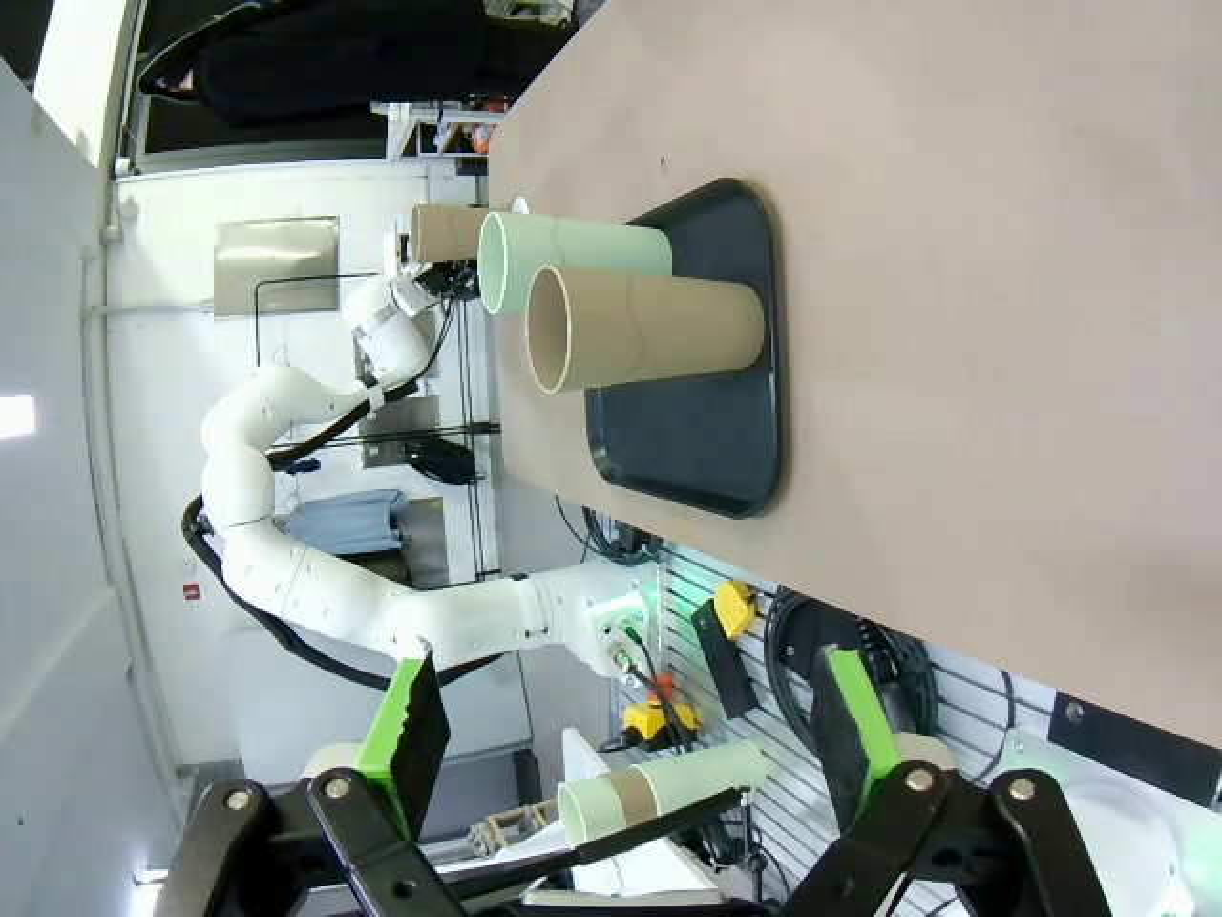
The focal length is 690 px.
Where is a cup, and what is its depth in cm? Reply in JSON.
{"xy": [600, 325], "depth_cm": 42.4}
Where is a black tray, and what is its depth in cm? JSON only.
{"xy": [694, 440], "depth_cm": 60.2}
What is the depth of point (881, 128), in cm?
36.2
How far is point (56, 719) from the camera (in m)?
2.284
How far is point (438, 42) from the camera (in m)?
1.917
